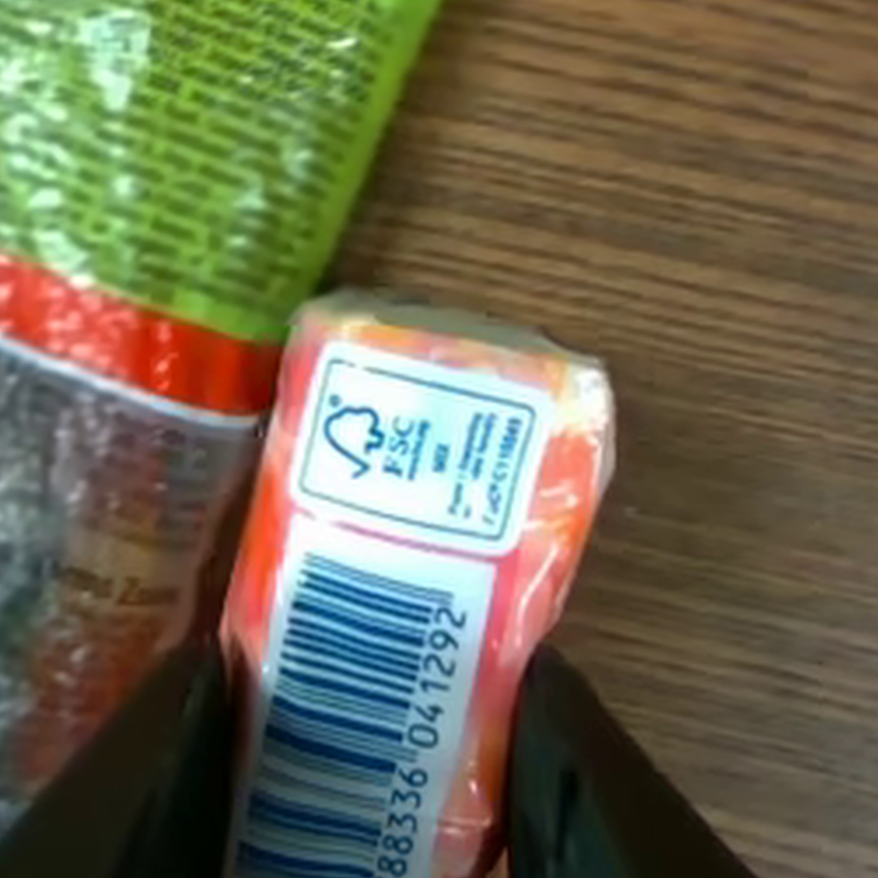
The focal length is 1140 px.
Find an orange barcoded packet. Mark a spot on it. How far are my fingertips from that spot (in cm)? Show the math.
Where the fingertips would meet: pixel (361, 696), depth ≈ 9.5 cm
Orange barcoded packet: pixel (404, 599), depth ≈ 8.4 cm
Forward = object depth - fingertip depth = 8.4 - 9.5 = -1.1 cm
Right of the fingertips ≈ 0.3 cm
Down from the fingertips ≈ -1.1 cm
Straight-line distance = √(forward² + right² + down²) = √((-1.1)² + 0.3² + (-1.1)²) = 1.6 cm
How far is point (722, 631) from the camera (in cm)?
13.8
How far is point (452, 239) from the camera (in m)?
0.138
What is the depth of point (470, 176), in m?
0.138
